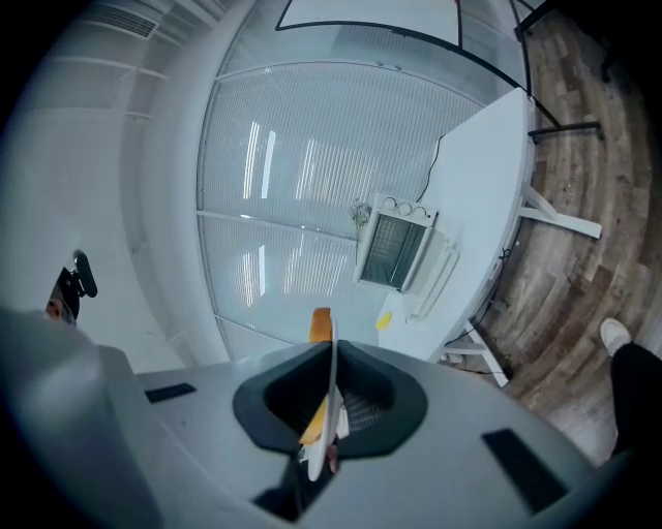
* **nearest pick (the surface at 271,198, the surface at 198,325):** surface at 271,198
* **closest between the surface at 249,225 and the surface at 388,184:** surface at 388,184
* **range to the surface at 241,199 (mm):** 950
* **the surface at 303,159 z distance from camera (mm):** 802
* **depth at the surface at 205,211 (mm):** 1016
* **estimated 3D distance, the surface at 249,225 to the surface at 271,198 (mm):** 259
